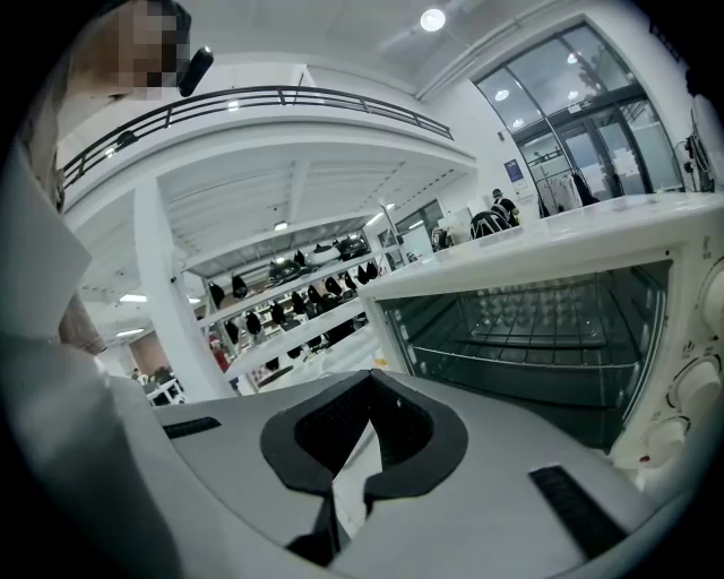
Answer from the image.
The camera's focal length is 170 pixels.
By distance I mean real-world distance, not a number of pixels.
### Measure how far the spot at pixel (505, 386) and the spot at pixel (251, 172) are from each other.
That's roughly 8.2 ft.

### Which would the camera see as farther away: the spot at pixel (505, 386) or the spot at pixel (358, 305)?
The spot at pixel (358, 305) is farther.

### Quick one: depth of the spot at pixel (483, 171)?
9.6 ft from the camera.

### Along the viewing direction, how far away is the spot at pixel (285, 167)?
Roughly 5.6 ft.

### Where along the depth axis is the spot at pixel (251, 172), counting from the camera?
Around 4.8 ft.

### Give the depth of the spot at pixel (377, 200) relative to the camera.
The depth is 13.0 ft.

